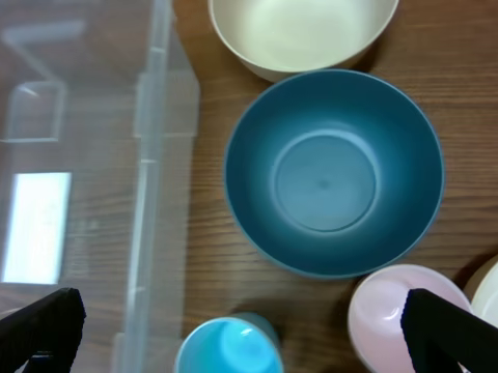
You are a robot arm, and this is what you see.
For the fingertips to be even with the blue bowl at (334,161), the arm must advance 23.4 cm.
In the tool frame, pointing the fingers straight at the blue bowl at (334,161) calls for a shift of 9.2 cm to the right and 4.2 cm down.
